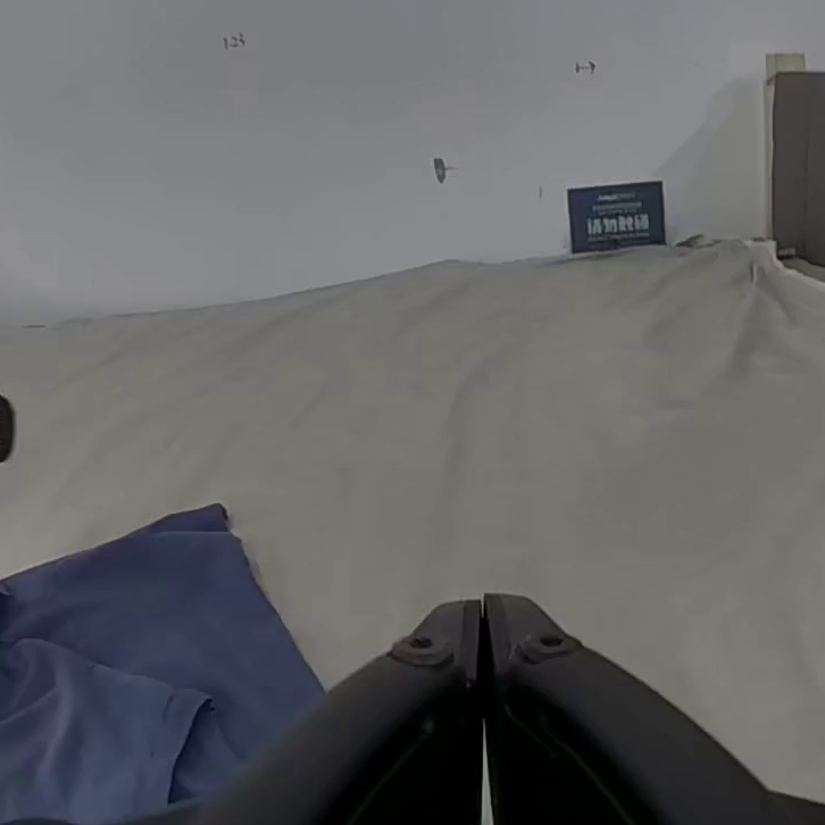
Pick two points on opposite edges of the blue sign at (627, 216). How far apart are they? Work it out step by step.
Physical size: about 17.4 cm
Edges: (570, 221), (663, 213)
Size in the image = sqrt((663 - 570)^2 + (221 - 213)^2) = 93 px
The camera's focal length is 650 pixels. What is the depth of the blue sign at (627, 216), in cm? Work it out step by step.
Depth = focal length * physical size / size in the image = 650 * 17.4 / 93 = 121.6 cm
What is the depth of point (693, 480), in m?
0.481
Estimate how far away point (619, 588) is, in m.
0.394
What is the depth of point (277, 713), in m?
0.320
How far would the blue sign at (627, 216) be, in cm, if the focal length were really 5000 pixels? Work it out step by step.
Depth = focal length * physical size / size in the image = 5000 * 17.4 / 93 = 935.5 cm
